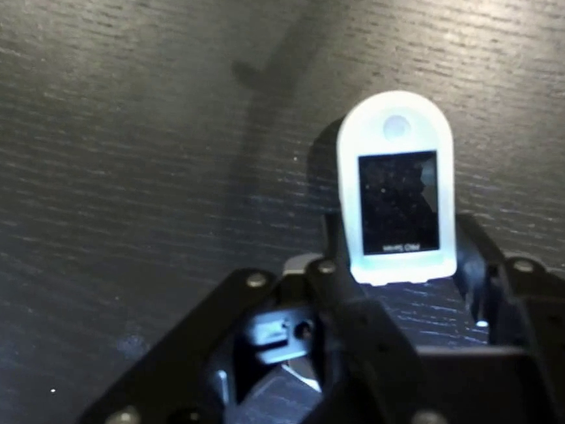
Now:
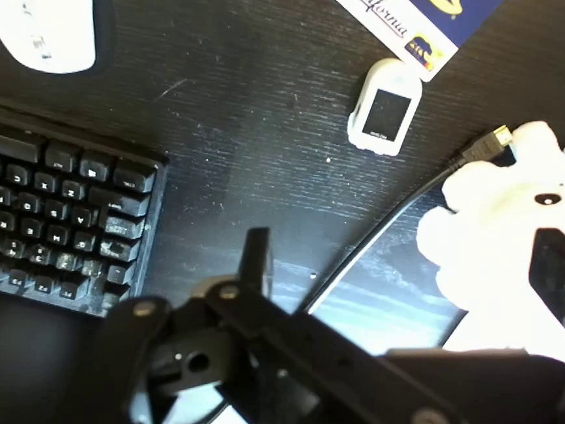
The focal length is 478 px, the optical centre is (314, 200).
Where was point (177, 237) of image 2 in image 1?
out of view
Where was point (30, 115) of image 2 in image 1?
out of view
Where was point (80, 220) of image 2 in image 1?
out of view
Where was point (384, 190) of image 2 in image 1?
out of view
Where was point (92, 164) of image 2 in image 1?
out of view
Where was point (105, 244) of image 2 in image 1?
out of view
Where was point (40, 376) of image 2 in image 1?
out of view
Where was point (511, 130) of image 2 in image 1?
out of view
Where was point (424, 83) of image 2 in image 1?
out of view
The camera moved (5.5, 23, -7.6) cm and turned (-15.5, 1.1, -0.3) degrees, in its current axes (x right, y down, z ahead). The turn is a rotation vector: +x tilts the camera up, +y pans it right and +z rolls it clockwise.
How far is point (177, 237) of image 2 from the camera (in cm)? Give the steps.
Same point in image 1: out of view, so can't triangulate
Estimated depth: about 39.7 cm
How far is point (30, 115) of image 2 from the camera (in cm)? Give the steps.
Same point in image 1: out of view, so can't triangulate
Estimated depth: about 34.9 cm
